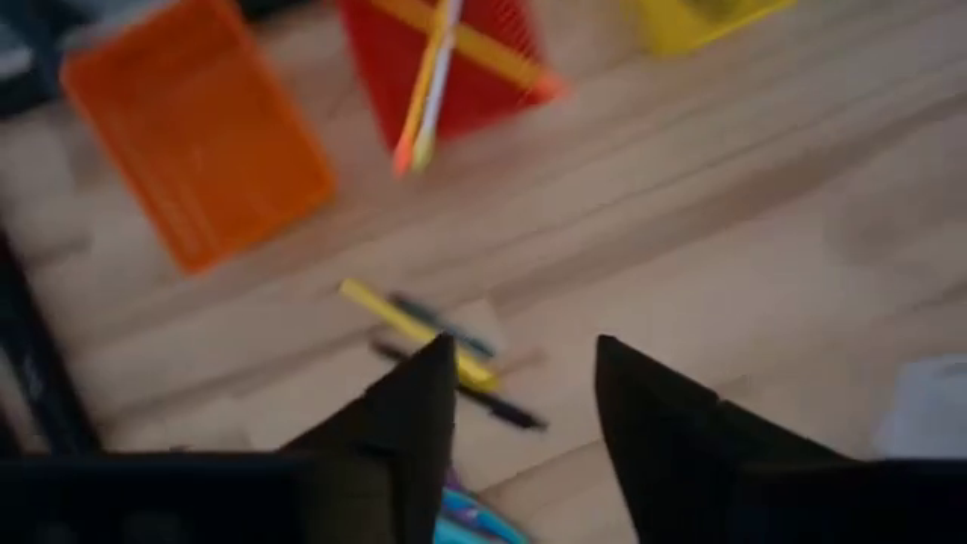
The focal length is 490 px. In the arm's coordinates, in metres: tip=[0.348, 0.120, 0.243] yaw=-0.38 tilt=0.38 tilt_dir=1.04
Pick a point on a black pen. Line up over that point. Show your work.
Black pen: at (502, 408)
Going straight down, the gripper lands at: (480, 310)
Offset right in the image ~ 0.017 m
Offset up in the image ~ -0.074 m
Image right, in the arm's axes = (cos(yaw), sin(yaw)) = (cos(-0.38), sin(-0.38)) = (0.929, -0.371)
Image up, in the arm's axes = (-sin(yaw), cos(yaw)) = (0.371, 0.929)
Move = offset right * image right + offset up * image up = 0.017 * (0.929, -0.371) + (-0.074) * (0.371, 0.929) = (-0.012, -0.075) m
Target = tip + move = (0.348, 0.120) + (-0.012, -0.075) = (0.336, 0.045) m
Distance to move = sqrt((-0.012)**2 + (-0.075)**2) = 0.076 m
Lined up to begin with (within 0.02 m)? 0.076 >= 0.02, so no
